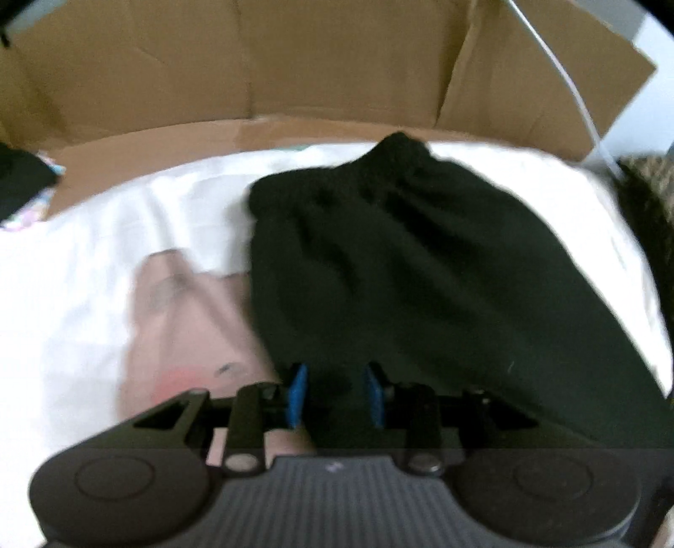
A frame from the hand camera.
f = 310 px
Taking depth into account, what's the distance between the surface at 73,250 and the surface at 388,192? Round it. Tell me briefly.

Roughly 28 cm in a straight line.

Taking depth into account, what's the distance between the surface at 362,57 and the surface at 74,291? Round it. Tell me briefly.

Roughly 34 cm in a straight line.

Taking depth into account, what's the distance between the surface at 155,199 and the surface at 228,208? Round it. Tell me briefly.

Roughly 7 cm in a straight line.

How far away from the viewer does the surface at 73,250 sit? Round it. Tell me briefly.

Maybe 21 cm.

